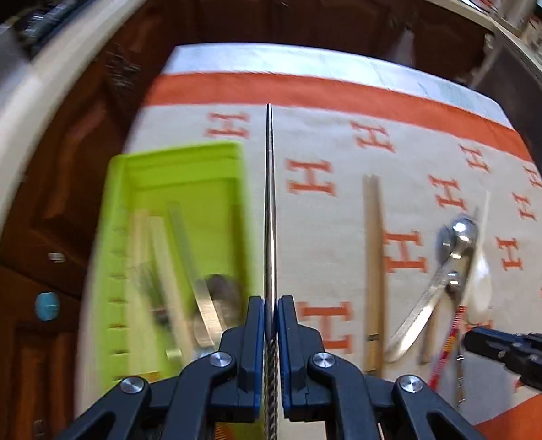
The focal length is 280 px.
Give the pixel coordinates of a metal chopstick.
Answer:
(270, 199)

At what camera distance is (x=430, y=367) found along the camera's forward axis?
0.203m

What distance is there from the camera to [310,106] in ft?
1.111

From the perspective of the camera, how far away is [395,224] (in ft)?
0.878

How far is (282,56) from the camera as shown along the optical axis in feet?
1.321

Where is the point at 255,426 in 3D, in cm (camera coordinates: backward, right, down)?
(-17.2, -1.1, 15.8)

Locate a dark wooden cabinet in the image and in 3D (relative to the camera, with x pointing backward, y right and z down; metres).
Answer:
[51,208], at (-0.289, -0.288, -0.019)

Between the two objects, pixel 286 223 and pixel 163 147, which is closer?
pixel 286 223

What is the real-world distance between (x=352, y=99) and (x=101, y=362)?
40.6 cm

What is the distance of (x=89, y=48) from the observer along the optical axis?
0.945 ft

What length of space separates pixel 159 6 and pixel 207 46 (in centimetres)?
36.4

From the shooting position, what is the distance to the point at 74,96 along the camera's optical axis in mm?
306

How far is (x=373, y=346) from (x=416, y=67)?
1023mm

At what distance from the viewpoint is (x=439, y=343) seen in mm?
213

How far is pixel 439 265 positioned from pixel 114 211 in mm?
313

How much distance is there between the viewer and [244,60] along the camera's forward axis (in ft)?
1.284

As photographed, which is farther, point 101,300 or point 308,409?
point 101,300

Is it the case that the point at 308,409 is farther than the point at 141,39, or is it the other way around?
the point at 141,39

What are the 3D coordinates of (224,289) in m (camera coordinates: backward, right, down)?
(-0.212, -0.036, 0.054)

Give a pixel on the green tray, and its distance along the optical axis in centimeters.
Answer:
(175, 158), 24.4 centimeters
